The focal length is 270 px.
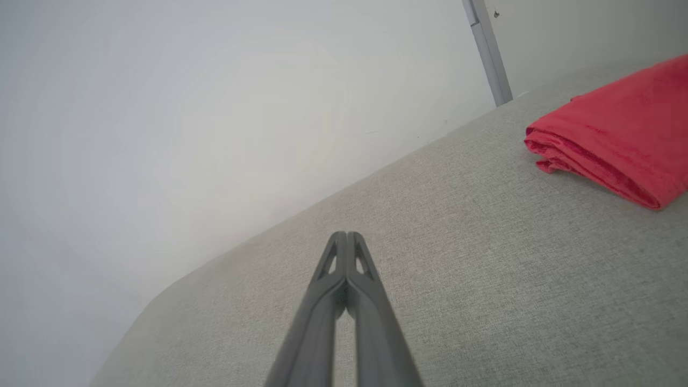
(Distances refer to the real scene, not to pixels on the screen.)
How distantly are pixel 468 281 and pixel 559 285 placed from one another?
2.24 inches

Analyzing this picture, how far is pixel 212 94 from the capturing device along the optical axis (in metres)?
0.526

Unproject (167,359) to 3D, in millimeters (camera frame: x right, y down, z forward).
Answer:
(-242, 228, 362)

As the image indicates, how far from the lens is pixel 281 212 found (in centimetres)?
64.2

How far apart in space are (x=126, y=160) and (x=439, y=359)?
667mm

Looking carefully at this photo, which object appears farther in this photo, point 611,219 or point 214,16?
point 214,16

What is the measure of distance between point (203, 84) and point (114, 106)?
17.5 cm

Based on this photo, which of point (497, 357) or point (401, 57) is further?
point (401, 57)

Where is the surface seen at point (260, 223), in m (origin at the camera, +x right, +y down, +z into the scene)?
(-0.199, 0.071, 0.646)

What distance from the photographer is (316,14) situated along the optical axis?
1.547 feet

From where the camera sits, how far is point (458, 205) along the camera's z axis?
0.266 m

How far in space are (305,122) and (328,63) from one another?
123 mm

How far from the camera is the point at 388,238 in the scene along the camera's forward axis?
0.283 m

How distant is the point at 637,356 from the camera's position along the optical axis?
0.411 feet

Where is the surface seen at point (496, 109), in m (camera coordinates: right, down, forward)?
(0.225, -0.124, 0.385)

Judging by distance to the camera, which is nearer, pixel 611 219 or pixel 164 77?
pixel 611 219

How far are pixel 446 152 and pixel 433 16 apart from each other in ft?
0.950

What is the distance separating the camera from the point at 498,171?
272 mm

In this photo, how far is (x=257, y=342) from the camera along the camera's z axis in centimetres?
28.0

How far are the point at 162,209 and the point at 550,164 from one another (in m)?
0.708

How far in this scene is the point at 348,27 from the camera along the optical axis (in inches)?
19.01
